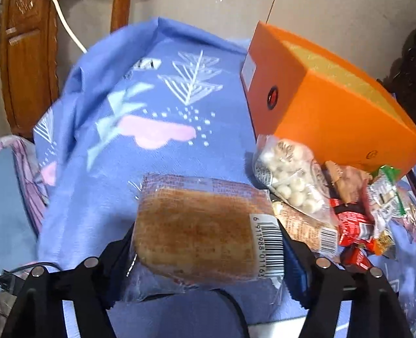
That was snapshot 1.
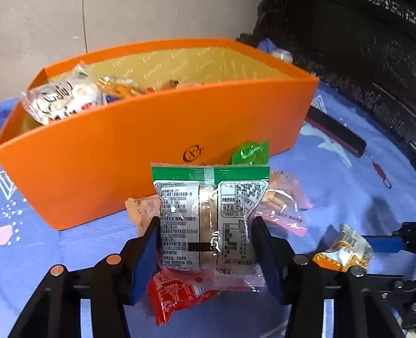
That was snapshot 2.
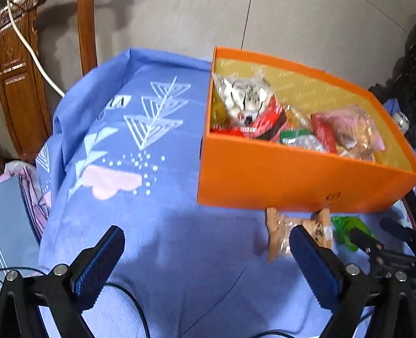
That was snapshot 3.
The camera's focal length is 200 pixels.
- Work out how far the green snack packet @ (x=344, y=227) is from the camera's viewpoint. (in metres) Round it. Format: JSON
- {"estimate_m": 0.22}
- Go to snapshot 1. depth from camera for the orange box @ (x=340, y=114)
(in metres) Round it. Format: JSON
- {"estimate_m": 0.17}
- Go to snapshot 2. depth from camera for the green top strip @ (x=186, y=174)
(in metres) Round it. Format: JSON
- {"estimate_m": 0.12}
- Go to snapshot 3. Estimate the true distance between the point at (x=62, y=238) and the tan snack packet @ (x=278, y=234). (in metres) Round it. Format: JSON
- {"estimate_m": 0.26}
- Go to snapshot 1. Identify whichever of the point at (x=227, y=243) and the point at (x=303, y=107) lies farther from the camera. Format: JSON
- {"estimate": "point at (x=303, y=107)"}
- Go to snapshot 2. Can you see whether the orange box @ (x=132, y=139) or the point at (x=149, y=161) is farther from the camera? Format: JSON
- {"estimate": "point at (x=149, y=161)"}
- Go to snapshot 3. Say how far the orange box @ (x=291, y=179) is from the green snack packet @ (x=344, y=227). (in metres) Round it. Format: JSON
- {"estimate_m": 0.14}
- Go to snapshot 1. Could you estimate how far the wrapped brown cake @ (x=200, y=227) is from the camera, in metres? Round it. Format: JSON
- {"estimate_m": 0.09}
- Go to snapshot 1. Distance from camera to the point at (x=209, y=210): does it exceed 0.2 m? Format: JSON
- {"estimate": false}
